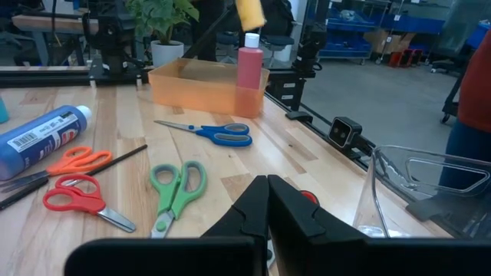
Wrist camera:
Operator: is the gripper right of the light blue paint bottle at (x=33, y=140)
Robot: Yes
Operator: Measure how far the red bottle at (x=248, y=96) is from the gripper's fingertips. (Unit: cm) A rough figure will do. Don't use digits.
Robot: Forty-two centimetres
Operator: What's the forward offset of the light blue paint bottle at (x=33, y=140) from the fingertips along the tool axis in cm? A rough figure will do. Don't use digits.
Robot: Twenty centimetres
